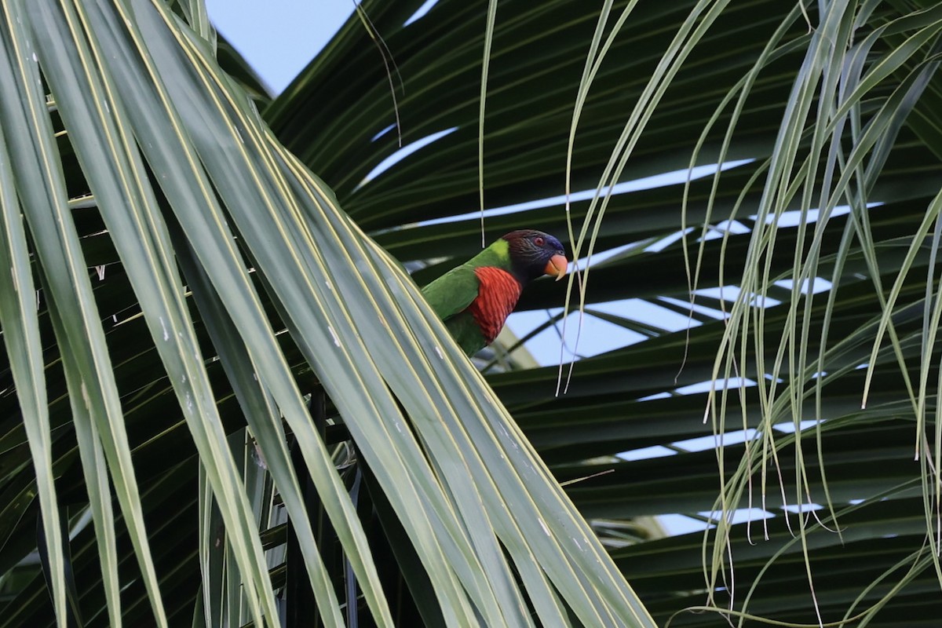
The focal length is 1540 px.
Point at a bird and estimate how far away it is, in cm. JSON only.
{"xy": [494, 286], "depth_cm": 108.1}
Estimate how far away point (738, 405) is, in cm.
75.0
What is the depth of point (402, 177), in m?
0.789
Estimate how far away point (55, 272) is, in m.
0.492
